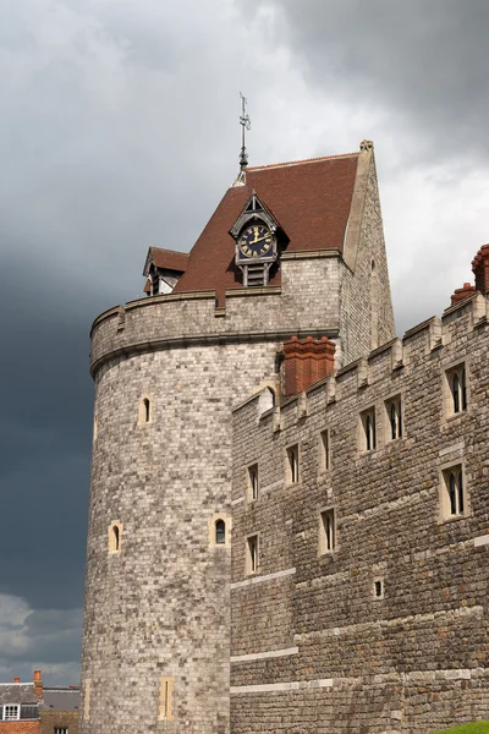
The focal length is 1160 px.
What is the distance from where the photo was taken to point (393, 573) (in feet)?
91.0

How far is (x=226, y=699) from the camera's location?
34938 mm

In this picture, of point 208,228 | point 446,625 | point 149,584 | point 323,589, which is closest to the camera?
point 446,625

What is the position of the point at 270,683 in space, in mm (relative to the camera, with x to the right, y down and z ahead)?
(738, 8877, 32656)

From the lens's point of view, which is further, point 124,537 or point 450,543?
point 124,537

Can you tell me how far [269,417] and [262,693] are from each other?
798cm

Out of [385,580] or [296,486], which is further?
[296,486]

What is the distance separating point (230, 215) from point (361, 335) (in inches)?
340

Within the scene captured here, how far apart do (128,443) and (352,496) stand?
35.0ft

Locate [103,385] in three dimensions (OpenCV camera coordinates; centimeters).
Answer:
(-495, 66, 4075)

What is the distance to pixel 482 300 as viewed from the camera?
25594 mm

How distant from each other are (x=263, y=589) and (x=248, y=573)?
123 cm

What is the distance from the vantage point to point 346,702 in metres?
28.9

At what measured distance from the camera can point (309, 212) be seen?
42.5 meters

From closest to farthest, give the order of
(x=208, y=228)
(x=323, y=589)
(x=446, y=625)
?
(x=446, y=625) → (x=323, y=589) → (x=208, y=228)

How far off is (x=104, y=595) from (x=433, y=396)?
15425mm

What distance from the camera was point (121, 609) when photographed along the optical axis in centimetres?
3672

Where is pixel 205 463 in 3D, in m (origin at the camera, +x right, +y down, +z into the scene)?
(-1.23, 3.07, 37.16)

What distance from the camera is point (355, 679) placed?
28.7 metres

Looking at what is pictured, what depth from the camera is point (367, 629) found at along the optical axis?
28.5 m

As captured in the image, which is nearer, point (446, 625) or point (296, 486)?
point (446, 625)

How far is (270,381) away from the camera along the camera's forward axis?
3744cm

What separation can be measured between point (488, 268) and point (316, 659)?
1111 cm
